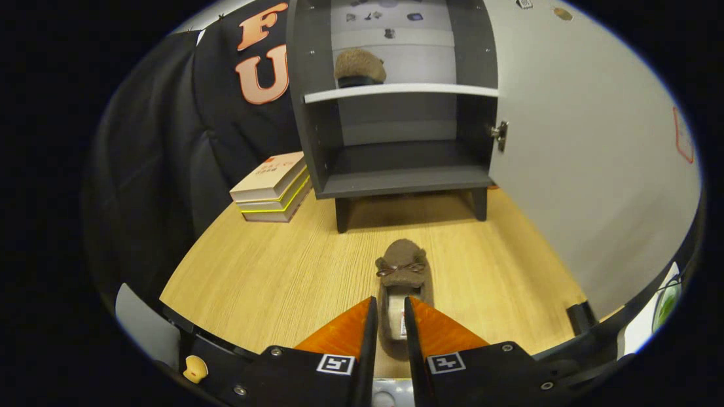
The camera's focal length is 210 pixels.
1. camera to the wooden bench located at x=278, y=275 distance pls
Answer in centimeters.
From the viewpoint of this photo, the wooden bench located at x=278, y=275 is 37.7 cm away.
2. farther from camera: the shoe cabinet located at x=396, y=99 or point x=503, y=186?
When the shoe cabinet located at x=396, y=99 and point x=503, y=186 are compared by camera distance, the farther is the shoe cabinet located at x=396, y=99.
